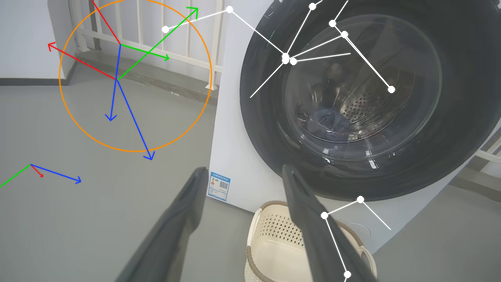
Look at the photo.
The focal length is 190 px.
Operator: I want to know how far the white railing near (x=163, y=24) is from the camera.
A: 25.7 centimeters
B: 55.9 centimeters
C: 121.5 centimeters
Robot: C
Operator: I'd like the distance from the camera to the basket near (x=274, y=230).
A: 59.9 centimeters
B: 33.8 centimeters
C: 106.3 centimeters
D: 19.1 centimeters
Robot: A
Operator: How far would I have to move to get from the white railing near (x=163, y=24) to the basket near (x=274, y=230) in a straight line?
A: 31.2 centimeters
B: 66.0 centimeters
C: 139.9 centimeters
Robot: C
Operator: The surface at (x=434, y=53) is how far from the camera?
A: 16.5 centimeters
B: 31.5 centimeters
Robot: B
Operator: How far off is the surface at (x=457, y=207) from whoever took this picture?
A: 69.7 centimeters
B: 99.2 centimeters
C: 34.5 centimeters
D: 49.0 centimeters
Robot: B
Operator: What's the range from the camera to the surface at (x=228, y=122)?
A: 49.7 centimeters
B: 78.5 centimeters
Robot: A
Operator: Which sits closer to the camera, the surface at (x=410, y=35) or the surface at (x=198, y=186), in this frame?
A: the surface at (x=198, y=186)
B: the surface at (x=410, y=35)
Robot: A
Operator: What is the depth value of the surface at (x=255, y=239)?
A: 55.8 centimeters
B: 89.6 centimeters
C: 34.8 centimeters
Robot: A
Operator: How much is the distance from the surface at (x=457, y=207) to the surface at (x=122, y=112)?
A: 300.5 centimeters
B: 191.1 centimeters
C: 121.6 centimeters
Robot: B
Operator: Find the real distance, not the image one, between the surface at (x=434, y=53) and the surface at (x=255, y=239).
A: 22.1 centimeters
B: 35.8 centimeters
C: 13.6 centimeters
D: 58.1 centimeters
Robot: D
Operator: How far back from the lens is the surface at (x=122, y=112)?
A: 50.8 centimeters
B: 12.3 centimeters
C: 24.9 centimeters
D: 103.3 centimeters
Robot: D
